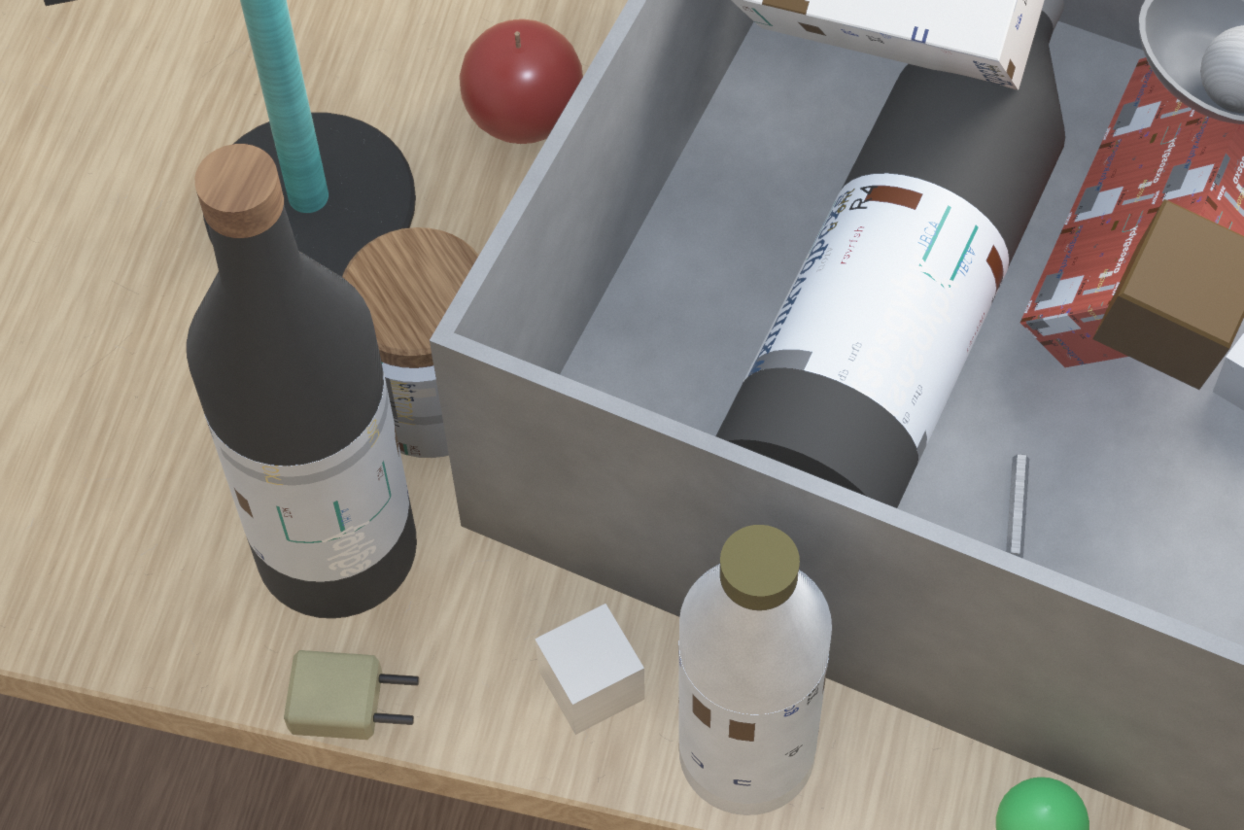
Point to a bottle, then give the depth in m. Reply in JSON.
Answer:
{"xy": [296, 402], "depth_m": 0.972}

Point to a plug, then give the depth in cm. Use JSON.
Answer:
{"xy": [338, 695], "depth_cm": 110.0}

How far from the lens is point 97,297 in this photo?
4.025 feet

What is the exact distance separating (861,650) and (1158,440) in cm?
19.9

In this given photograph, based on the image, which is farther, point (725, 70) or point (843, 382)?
point (725, 70)

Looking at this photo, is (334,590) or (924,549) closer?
(924,549)

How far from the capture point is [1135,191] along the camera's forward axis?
1.18 m

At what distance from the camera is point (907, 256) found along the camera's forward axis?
3.682 ft

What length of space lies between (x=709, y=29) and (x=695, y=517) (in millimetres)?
294

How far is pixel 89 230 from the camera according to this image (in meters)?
1.25

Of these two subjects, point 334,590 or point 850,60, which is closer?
point 334,590

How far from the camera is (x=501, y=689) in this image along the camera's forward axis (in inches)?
44.11

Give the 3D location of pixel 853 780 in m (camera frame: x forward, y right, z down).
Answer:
(1.096, 0.103, 0.162)

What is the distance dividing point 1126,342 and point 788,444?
0.15 metres

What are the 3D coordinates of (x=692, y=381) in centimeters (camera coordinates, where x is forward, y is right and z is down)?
(119.4, 3.4, -1.6)

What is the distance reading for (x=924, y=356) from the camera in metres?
1.11

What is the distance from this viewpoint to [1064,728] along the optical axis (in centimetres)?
105.3

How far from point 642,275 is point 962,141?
175 millimetres

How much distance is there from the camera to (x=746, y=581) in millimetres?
929
